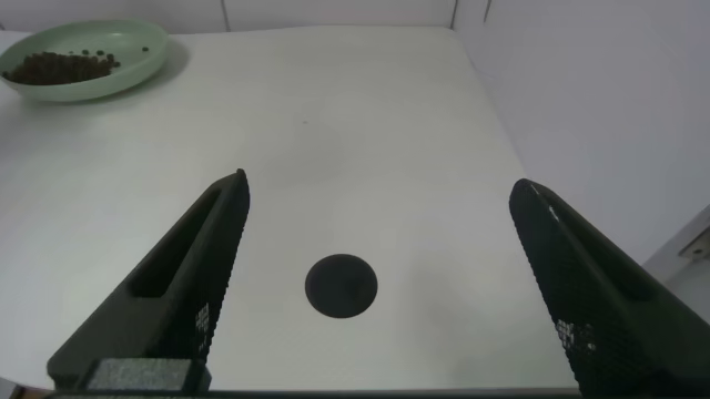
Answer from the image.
what depth is the plate at
50 cm.
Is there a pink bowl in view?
No.
